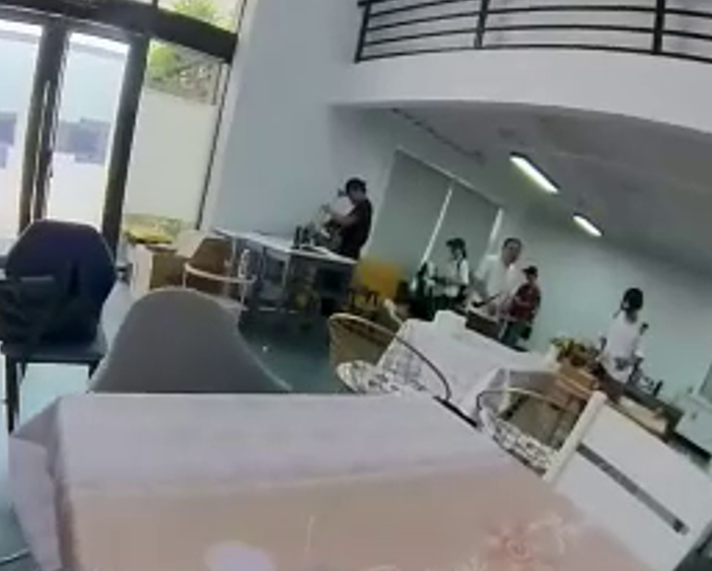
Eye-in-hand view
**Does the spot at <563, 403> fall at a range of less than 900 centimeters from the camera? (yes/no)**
Yes.

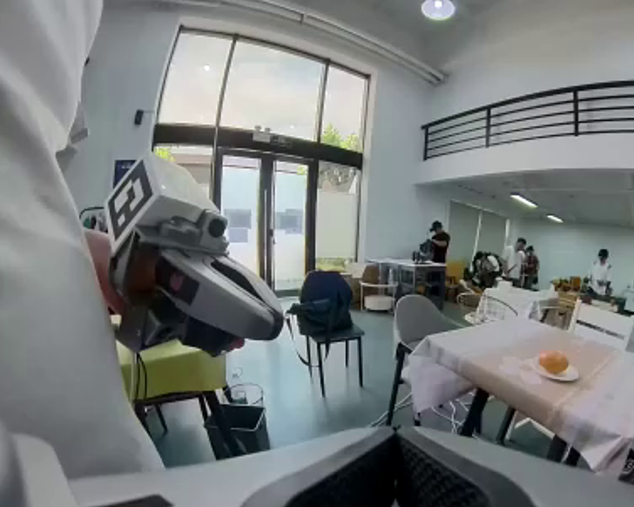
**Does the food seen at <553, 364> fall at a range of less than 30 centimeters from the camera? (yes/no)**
No.

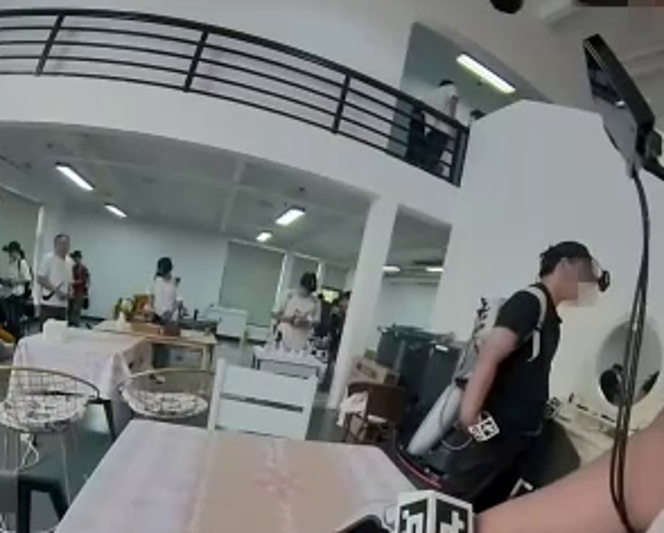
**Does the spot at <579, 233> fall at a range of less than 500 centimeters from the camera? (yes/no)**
Yes.

